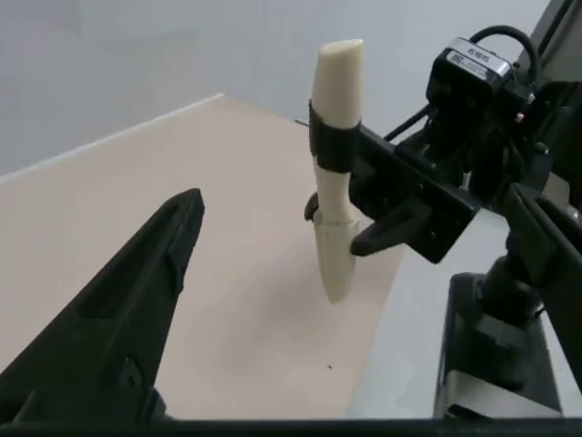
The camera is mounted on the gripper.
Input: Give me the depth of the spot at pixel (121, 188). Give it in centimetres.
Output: 68cm from the camera.
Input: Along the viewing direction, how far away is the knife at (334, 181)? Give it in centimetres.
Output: The camera is 26cm from the knife at (334, 181).
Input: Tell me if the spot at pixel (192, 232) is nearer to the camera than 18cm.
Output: yes
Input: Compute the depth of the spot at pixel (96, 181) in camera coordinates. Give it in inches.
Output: 27in from the camera.
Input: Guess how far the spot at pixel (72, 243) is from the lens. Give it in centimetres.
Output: Estimated at 56cm.
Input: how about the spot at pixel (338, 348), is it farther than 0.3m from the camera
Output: yes
